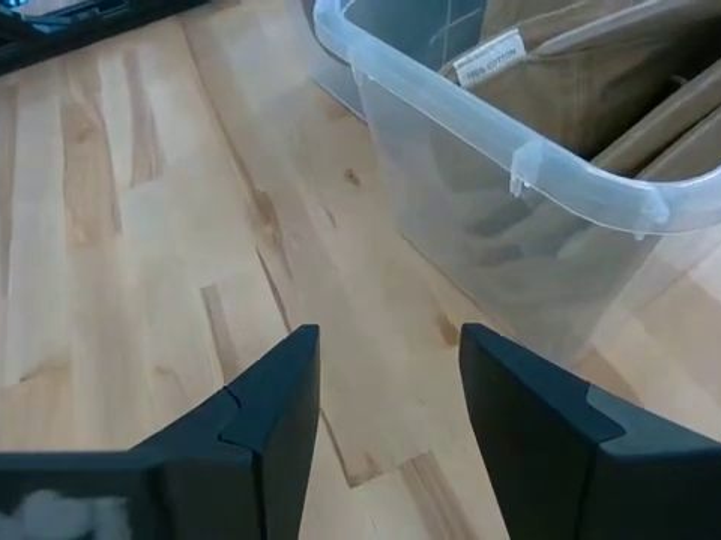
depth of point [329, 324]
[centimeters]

29.1

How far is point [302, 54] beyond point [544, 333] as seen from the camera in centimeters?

23.2

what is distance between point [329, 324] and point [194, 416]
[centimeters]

22.6

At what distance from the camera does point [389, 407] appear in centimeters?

25.6

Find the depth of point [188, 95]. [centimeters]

46.4

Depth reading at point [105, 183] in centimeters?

40.1

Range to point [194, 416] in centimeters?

6.5

